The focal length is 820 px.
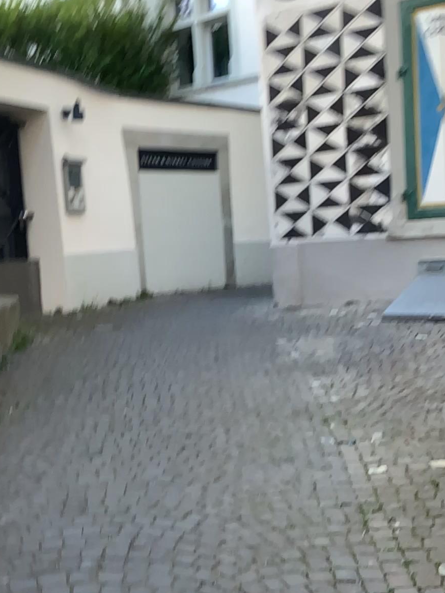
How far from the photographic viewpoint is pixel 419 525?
9.56 feet

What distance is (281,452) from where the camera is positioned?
377cm

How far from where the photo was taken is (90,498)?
3.18 metres

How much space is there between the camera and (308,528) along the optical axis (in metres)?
2.93

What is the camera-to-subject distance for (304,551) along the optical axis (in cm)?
274

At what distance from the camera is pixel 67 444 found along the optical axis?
12.6ft

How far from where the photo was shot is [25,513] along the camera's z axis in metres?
3.03

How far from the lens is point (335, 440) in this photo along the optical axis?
392 cm

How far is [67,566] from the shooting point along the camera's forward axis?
8.57 feet
